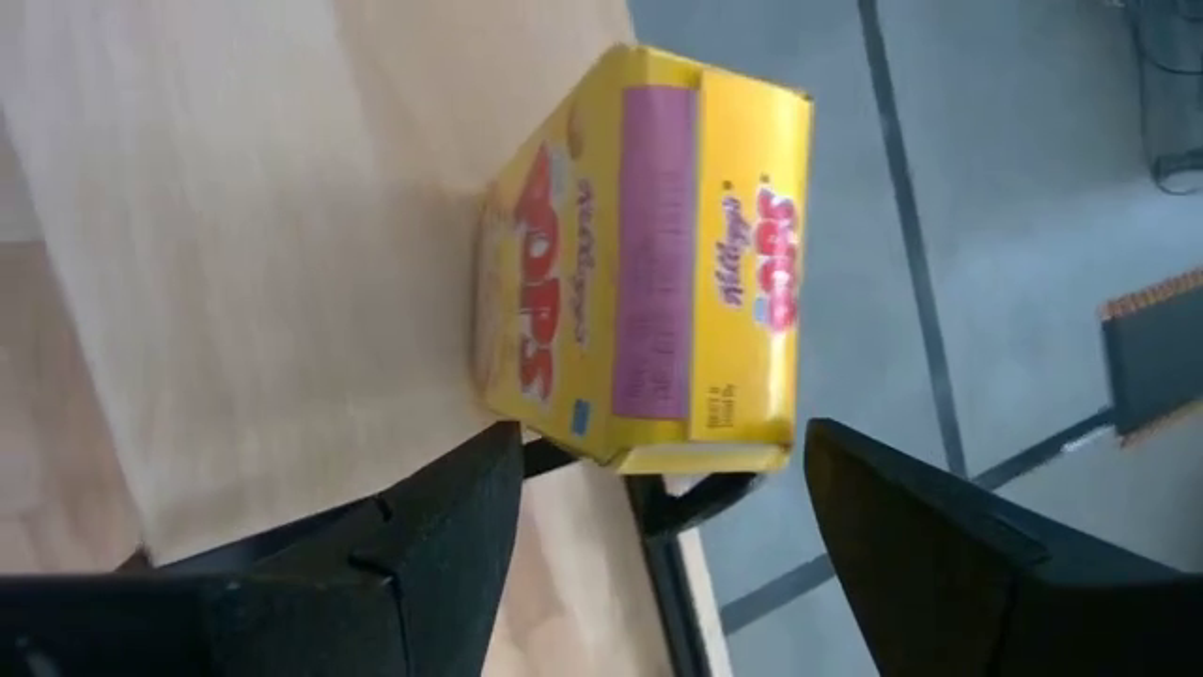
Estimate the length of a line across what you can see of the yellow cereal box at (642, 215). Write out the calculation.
True span ≈ 7.1 cm
Opposite edges: (628, 471), (652, 49)
Apparent span = √((652 − 628)² + (471 − 49)²) = 423 px
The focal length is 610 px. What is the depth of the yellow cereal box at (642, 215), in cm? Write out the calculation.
Depth = focal length × true span ÷ apparent span = 610 × 7.1 ÷ 423 = 10.2 cm
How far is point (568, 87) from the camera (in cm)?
22.5
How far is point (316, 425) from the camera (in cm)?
19.1
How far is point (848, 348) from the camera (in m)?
1.59
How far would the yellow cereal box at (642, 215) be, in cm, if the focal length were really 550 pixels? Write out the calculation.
Depth = focal length × true span ÷ apparent span = 550 × 7.1 ÷ 423 = 9.2 cm
